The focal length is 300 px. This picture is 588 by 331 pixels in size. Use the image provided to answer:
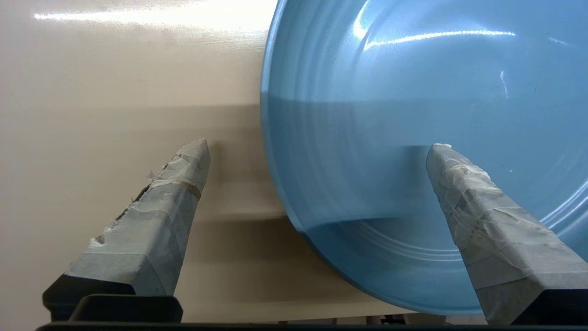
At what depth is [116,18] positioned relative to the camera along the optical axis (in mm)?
139

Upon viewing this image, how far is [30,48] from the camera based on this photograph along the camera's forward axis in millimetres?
136

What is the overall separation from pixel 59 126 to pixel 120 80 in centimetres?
3.6

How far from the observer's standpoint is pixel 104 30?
0.451 feet

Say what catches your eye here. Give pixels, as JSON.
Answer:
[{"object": "plate", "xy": [414, 69]}]

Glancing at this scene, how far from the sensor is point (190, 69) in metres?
0.14

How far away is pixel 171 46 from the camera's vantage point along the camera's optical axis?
139mm

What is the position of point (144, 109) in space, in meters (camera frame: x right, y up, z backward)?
(-0.073, 0.029, -0.144)

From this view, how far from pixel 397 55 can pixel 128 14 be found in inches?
4.93

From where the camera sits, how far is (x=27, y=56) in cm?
13.7

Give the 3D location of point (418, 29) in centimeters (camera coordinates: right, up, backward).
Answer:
(5.6, 6.3, -13.5)

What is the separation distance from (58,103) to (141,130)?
0.131 feet

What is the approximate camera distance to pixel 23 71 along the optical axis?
0.14 metres

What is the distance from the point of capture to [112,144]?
0.477 ft

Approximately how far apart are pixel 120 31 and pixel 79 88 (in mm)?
34
